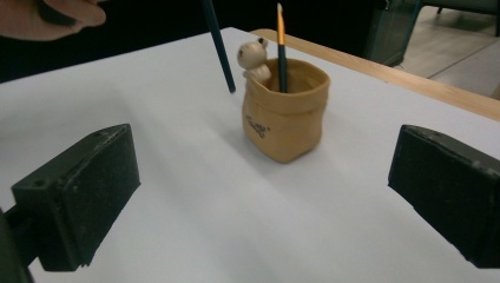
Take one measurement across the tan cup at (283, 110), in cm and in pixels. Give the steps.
Physical size ≈ 10.2 cm
Endpoints: (275, 160), (292, 58)
Size in pixels = √((292 − 275)² + (160 − 58)²) = 103 px
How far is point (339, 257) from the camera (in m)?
0.177
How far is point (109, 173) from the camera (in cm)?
7.4
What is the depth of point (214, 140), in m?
0.284
